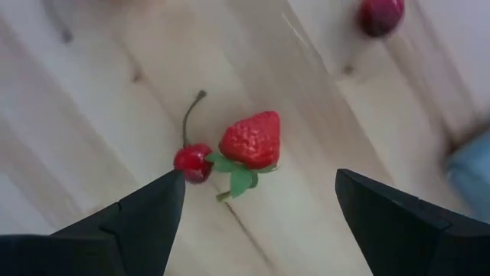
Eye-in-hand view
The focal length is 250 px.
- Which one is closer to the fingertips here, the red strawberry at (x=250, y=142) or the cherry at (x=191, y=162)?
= red strawberry
